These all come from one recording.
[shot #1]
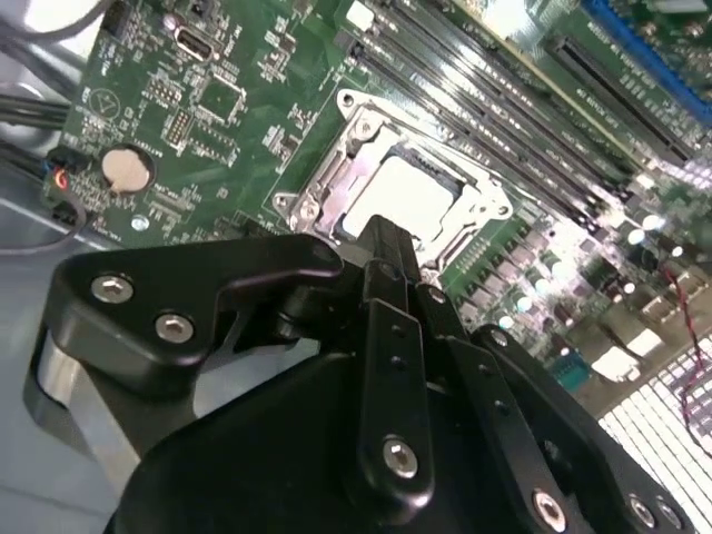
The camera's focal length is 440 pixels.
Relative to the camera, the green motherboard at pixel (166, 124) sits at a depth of 19.3 cm.
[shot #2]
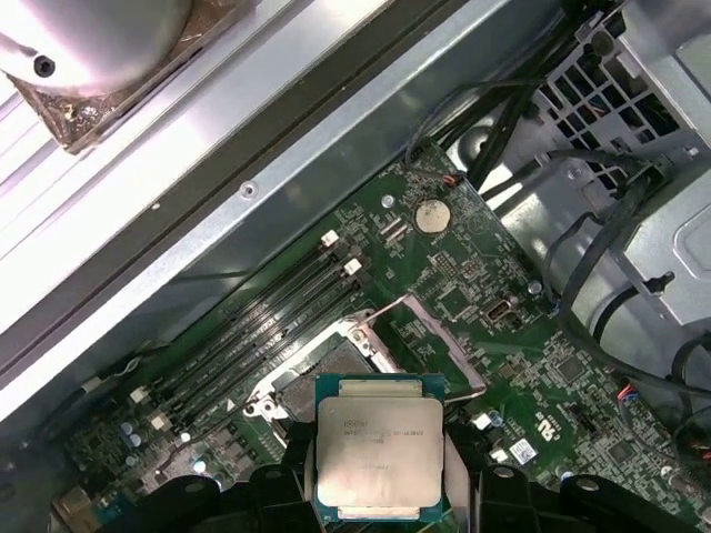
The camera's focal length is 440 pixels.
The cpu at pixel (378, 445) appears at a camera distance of 14.5 cm.
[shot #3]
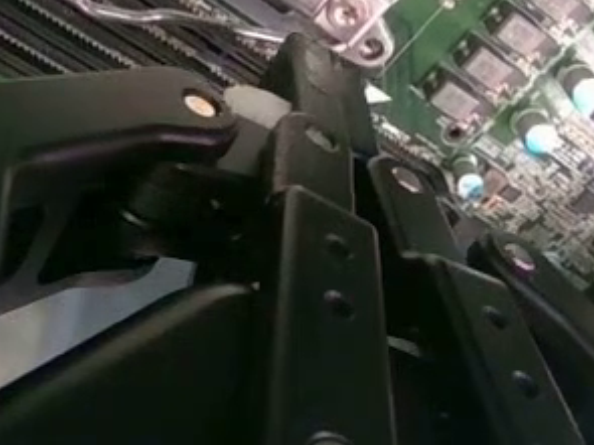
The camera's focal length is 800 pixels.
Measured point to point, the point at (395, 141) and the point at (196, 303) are 12.3 cm apart.
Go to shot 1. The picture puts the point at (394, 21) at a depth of 17.5 cm.
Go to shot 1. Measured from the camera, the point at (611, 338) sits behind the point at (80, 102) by 5.6 cm.
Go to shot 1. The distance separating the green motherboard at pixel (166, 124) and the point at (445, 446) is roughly 17.9 cm.
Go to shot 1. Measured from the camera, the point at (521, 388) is 10.4 cm away.
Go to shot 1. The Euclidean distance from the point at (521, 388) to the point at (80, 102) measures 20.3 cm.
